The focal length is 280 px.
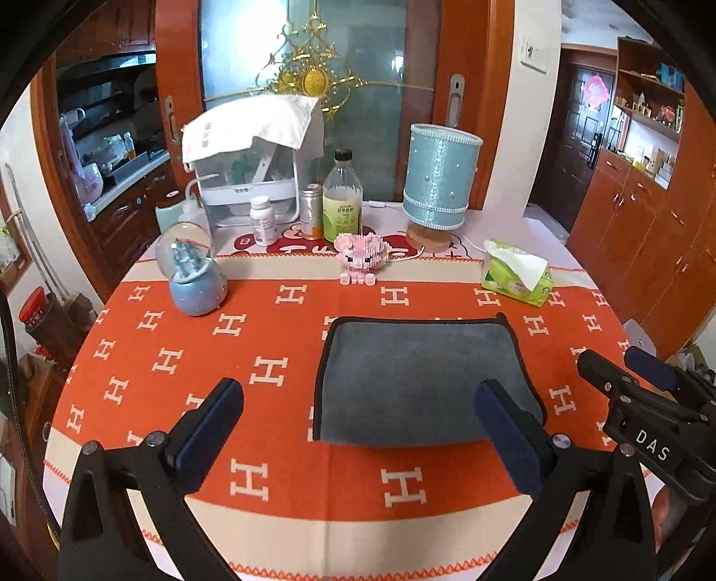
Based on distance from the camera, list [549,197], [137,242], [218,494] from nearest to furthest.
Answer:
[218,494]
[137,242]
[549,197]

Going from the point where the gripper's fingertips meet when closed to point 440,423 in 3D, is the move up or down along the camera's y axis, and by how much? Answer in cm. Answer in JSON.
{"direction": "down", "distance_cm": 10.7}

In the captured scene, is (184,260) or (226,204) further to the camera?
(226,204)

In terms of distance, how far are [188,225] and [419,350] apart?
38.3 cm

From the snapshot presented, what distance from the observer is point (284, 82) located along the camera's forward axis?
19.75 inches

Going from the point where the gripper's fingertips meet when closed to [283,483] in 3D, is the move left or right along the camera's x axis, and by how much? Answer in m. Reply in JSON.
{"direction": "left", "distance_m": 0.080}

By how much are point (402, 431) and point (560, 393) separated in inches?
10.35

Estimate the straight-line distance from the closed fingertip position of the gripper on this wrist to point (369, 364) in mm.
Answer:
227

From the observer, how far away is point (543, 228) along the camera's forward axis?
68.4cm

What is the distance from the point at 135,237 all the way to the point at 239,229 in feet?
3.83

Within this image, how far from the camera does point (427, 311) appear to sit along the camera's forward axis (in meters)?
0.43

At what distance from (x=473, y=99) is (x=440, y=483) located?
2.587 ft

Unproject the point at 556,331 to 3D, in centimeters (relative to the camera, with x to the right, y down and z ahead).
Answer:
(36.3, 5.2, 40.4)

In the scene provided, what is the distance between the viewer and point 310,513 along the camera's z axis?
0.23m

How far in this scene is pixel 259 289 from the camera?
1.502ft

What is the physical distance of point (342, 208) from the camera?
0.46 meters

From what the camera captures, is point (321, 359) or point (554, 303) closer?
point (321, 359)

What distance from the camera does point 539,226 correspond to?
2.272 ft

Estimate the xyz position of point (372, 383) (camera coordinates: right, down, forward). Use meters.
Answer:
(0.020, 0.100, 0.331)

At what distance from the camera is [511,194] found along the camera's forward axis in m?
0.69

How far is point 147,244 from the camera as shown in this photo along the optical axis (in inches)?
50.96

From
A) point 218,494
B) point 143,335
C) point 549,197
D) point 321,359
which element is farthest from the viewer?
point 549,197

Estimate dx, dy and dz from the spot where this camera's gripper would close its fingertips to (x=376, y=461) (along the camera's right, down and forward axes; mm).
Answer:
(23, 142, 142)

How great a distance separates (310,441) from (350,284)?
27.1 cm

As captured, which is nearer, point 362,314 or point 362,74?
point 362,314

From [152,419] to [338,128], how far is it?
730mm

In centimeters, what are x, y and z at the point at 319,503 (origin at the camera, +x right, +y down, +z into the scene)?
(-3.9, 21.3, 23.5)
